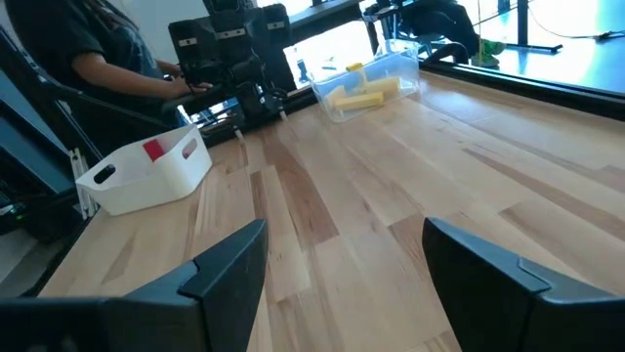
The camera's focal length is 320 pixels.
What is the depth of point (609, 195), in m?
0.26
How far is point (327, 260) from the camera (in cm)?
30.9
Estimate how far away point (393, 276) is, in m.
0.27
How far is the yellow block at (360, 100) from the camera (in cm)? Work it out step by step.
Physical size ≈ 9.2 cm
Endpoints: (335, 105), (383, 97)
Apparent size = √((383 - 335)² + (105 - 97)²) = 49 px
Depth = focal length × physical size / apparent size = 320 × 9.2 / 49 = 60.1 cm
